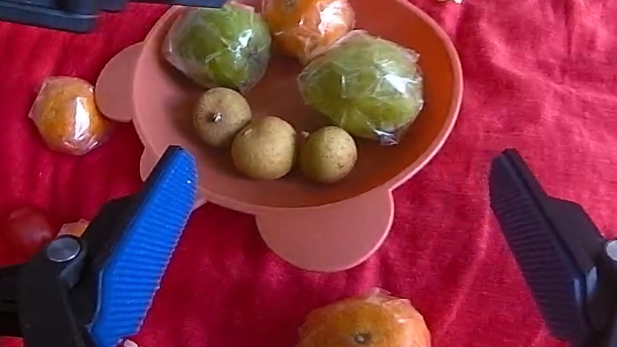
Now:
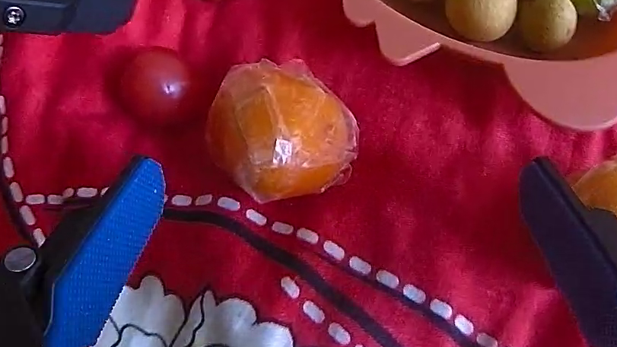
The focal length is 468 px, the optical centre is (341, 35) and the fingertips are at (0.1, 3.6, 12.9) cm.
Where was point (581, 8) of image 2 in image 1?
[363, 137]
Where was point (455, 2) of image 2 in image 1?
[236, 151]
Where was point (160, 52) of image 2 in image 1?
[28, 209]
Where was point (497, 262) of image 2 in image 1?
out of view
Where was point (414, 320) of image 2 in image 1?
out of view
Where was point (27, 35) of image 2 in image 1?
out of view
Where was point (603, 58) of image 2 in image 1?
[360, 198]
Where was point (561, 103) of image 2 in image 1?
[304, 250]
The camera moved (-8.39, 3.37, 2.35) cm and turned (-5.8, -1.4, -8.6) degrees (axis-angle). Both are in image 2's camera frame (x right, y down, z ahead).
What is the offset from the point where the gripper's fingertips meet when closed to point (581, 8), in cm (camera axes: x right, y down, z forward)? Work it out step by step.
In image 1: (363, 137)
Lens distortion: too large to triangulate
Depth ≈ 16.2 cm
Right of the camera ≈ 9.2 cm
Down from the camera ≈ -1.0 cm
Offset = (right, down, depth) - fingertips = (9.2, -1.0, 16.2) - (0.1, 3.6, 12.9) = (9.1, -4.6, 3.3) cm
Is that point where the fingertips would close? no
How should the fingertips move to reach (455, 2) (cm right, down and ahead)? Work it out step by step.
In image 1: (236, 151)
Lens distortion: small
Without the rotation = (236, 151) rotated by (5.8, 1.4, 8.6) degrees = (237, 86)
Disparity in x = 237 - 455 = -218 px
Pixels from centre = 237 - 341 = -104 px
Depth = (focal length · move right - pixels from centre · move ahead) / disparity = (468 · (-8.39) - (-104) · 2.35) / (-218) = (-3926.52 - (-244.4)) / (-218) = -3682.12 / (-218) = 16.9 cm
Right of the camera = (x - centre x) · depth / focal length = (455 - 341) · 16.9 / 468 = 4.1 cm
Down from the camera = (y - centre y) · depth / focal length = (2 - 35) · 16.9 / 468 = -1.2 cm
Offset = (right, down, depth) - fingertips = (4.1, -1.2, 16.9) - (0.1, 3.6, 12.9) = (4.0, -4.8, 4.0) cm
Is that point where the fingertips would close? no
